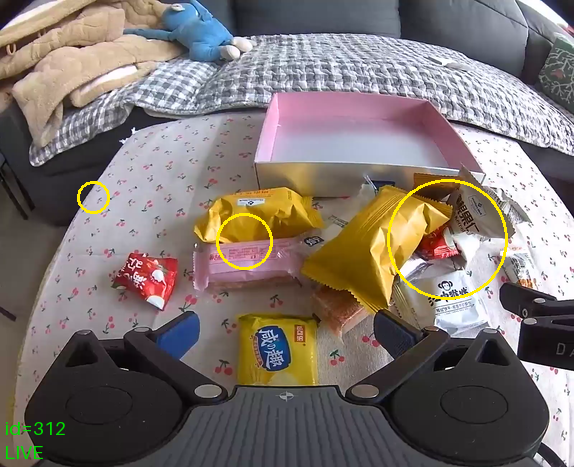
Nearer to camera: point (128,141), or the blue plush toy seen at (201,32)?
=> point (128,141)
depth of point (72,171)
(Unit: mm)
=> 539
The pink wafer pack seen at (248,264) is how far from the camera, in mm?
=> 211
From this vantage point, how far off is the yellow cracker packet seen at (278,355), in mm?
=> 170
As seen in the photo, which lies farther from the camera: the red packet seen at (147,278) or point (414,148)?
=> point (414,148)
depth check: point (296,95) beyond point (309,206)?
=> Yes.
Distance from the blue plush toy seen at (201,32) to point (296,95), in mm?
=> 457
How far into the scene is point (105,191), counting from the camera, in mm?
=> 328
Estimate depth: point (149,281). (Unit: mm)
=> 209
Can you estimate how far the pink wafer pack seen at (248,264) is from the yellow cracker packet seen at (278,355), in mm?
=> 76
